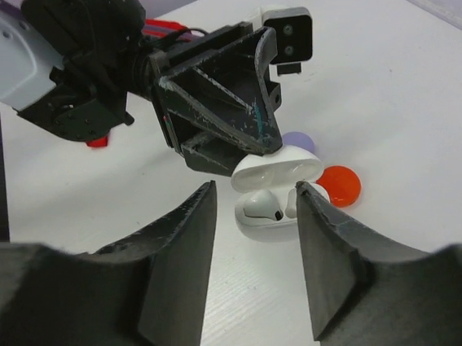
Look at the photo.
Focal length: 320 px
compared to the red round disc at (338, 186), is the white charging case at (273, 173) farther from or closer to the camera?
closer
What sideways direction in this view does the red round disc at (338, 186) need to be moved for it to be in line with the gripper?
left
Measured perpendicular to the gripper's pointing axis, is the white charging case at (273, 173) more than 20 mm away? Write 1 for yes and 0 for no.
0
